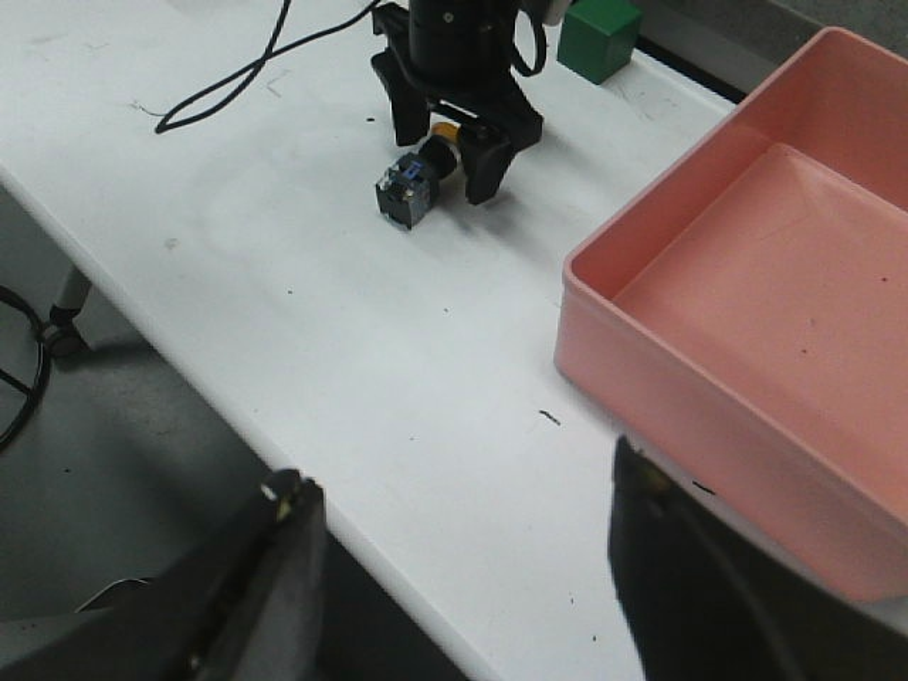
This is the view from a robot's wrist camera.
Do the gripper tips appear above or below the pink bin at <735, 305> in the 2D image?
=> Below.
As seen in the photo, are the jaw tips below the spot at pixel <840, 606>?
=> No.
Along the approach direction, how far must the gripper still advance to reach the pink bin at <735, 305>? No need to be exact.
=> Roughly 36 centimeters.
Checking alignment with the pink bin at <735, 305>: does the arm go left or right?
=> Right.
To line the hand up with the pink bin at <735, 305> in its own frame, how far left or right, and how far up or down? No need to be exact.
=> Right 19 centimeters and down 9 centimeters.
